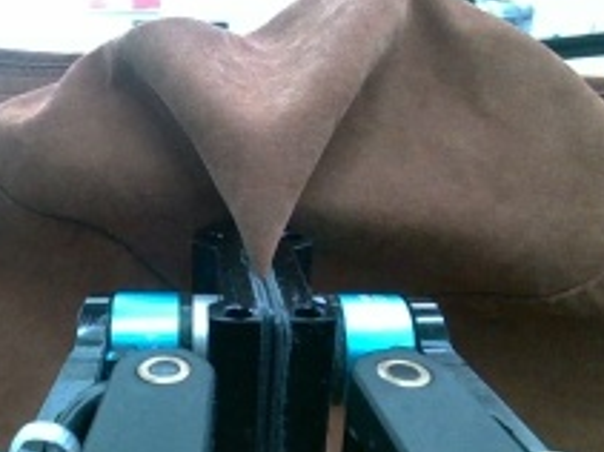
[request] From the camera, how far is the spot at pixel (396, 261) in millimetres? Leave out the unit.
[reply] 133
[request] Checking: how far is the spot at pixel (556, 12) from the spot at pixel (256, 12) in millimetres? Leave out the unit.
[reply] 1925
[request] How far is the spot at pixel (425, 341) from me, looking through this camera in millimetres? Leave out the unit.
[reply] 89
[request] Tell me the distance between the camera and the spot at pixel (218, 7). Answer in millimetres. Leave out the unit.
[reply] 3480
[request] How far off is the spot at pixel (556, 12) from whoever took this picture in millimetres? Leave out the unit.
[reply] 4229
